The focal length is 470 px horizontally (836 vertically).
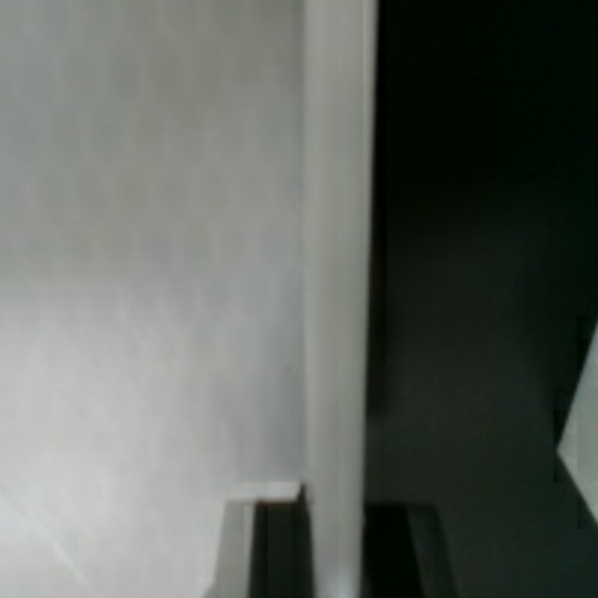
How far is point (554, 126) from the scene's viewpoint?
8.7 centimetres

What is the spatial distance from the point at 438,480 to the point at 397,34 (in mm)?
54

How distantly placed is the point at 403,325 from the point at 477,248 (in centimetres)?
1.6

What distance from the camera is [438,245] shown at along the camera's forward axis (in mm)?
91

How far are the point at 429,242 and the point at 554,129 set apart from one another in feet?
0.082

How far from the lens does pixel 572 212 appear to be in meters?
0.091

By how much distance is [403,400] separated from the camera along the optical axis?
9.9 cm

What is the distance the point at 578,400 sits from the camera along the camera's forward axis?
0.100 metres

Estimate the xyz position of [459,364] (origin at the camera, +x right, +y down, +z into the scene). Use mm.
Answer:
(33, 8, 97)

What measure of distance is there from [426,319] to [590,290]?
0.033 meters

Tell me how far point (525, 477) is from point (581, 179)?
1.48 inches

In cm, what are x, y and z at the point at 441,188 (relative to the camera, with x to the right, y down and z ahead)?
(2.7, -1.2, 8.8)

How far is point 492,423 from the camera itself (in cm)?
10.0

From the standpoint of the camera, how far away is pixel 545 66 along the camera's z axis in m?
0.084

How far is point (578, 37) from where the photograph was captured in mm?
84

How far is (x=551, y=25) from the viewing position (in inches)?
3.26

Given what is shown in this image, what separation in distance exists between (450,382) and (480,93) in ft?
0.108

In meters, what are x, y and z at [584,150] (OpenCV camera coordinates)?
(0.053, -0.016, 0.088)
